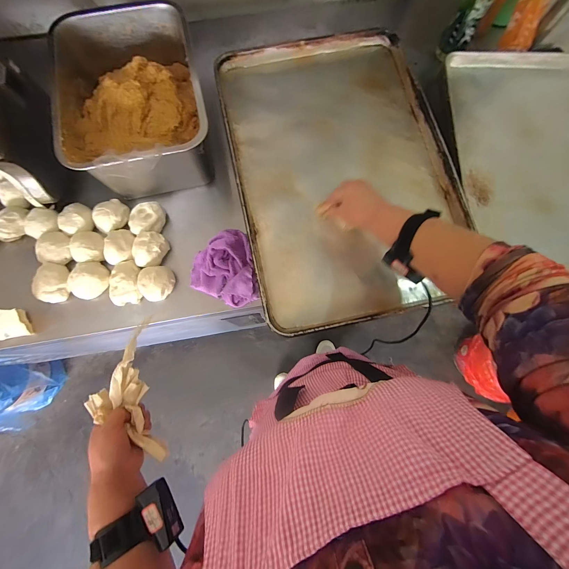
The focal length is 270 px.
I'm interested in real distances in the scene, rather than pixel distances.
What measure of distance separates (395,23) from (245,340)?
1.301 m

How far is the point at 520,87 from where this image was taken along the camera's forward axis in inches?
26.91

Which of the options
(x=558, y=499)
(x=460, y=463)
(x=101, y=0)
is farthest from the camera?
(x=101, y=0)

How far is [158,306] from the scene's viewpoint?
577 mm

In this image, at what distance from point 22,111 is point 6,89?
3.8 centimetres

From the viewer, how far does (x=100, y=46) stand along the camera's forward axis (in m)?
0.571

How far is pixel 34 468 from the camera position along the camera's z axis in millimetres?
1227

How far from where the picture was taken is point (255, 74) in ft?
1.950

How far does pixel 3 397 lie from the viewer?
1.019m

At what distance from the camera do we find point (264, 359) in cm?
133.9

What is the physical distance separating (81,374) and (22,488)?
517 mm

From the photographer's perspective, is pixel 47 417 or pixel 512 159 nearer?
pixel 512 159

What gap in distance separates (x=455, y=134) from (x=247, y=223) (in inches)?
20.04

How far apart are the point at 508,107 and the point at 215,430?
62.41 inches

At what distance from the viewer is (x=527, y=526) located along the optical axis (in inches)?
5.65

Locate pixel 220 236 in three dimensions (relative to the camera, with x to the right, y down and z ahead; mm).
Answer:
(-132, -100, 556)

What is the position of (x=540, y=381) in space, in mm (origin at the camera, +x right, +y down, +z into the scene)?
(202, 77, 212)

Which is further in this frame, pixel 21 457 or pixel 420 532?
pixel 21 457

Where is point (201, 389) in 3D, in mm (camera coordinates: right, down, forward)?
(-404, 516, 1313)

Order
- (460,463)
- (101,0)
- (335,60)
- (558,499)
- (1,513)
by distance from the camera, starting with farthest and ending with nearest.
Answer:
1. (1,513)
2. (101,0)
3. (335,60)
4. (460,463)
5. (558,499)

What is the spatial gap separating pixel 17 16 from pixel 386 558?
48.60 inches

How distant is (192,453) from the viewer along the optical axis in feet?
4.075

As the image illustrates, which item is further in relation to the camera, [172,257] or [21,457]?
[21,457]
